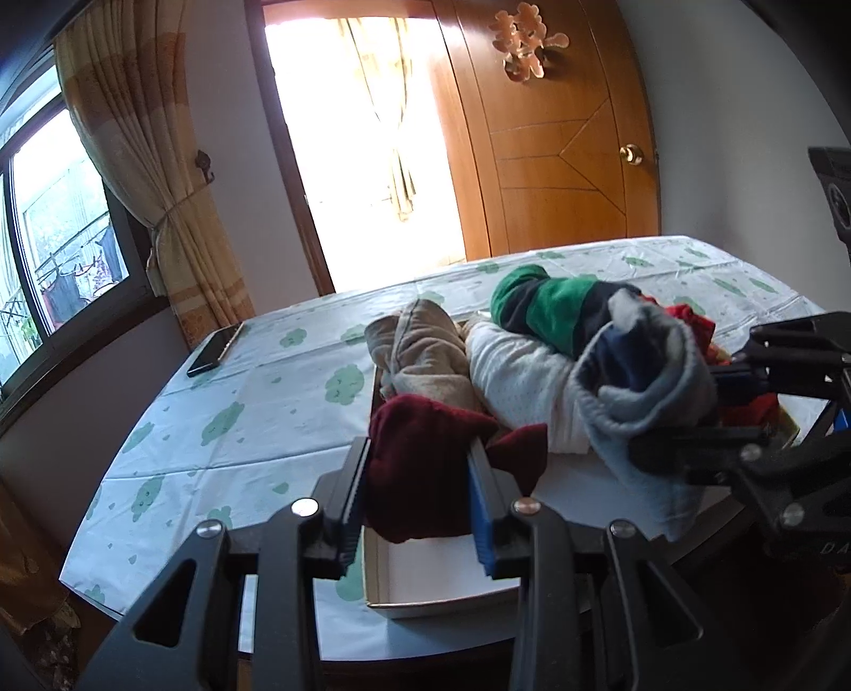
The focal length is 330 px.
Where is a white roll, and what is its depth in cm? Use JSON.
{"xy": [522, 382], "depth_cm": 15.6}
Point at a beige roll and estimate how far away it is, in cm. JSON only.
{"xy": [420, 356], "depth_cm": 19.0}
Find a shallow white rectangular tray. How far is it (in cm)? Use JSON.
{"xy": [442, 604], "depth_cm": 9.5}
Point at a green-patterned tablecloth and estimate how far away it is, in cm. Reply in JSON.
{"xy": [256, 404], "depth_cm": 27.5}
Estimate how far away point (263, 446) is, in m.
0.22
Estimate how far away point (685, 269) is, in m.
0.35
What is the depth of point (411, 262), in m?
2.06
